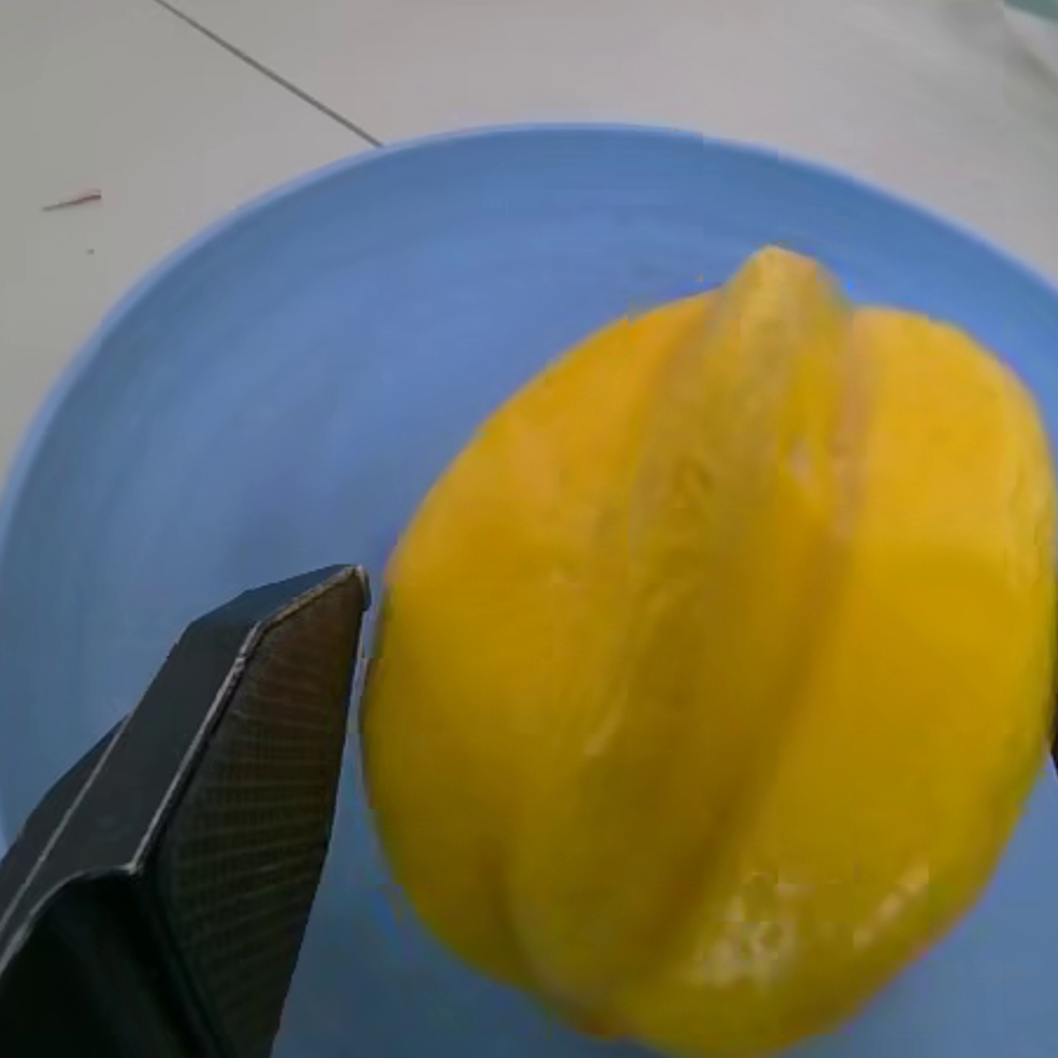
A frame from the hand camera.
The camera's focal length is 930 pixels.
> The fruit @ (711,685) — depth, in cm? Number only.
6.8
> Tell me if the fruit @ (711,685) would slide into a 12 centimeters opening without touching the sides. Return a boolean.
true
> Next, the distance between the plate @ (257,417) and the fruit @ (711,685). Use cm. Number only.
11.1
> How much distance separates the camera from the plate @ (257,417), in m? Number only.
0.156
